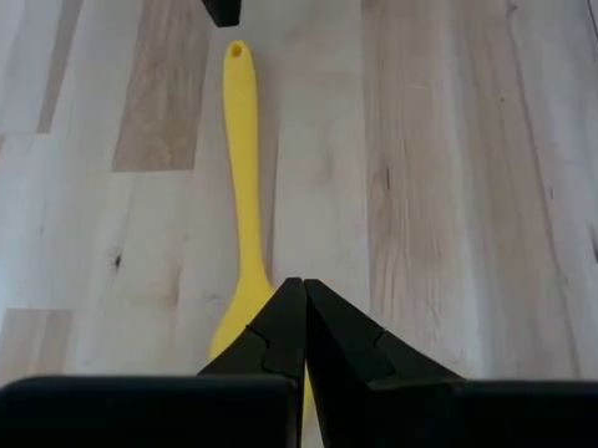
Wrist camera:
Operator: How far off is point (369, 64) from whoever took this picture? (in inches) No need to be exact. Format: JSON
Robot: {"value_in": 9}
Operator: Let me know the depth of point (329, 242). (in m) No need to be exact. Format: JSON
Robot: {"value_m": 0.19}
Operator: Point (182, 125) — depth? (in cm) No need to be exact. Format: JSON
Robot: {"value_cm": 22}
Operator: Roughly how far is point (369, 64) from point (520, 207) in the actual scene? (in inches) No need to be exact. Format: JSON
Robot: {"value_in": 4}
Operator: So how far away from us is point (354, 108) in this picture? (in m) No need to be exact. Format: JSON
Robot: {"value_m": 0.21}
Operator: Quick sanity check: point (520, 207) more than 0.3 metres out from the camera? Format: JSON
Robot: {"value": false}
